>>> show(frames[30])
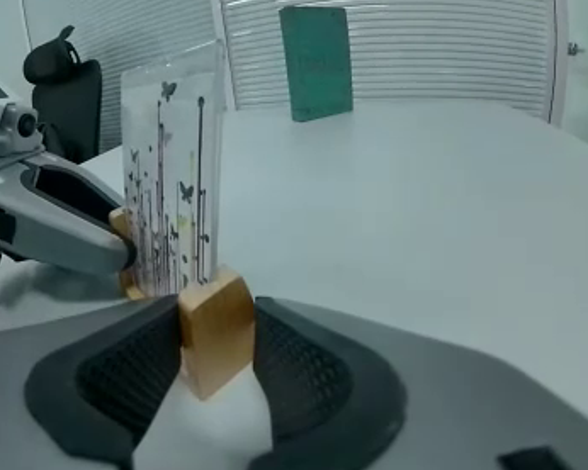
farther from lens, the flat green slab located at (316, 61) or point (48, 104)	Point (48, 104).
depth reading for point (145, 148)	0.10m.
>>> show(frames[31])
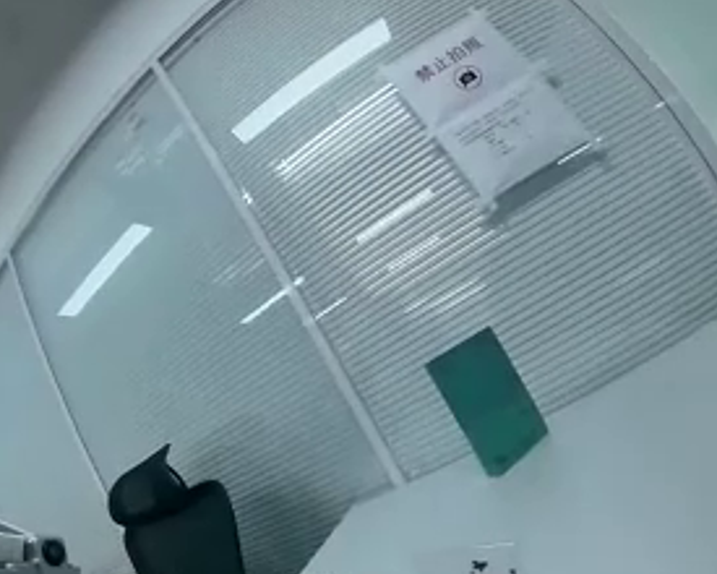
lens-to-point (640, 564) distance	0.27m.
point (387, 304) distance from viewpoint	1.02m.
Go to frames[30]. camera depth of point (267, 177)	0.33m.
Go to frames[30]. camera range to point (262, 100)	0.76m.
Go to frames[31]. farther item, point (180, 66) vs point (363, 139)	Point (180, 66).
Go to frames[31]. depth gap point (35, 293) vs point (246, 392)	0.32m.
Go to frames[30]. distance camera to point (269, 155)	0.39m.
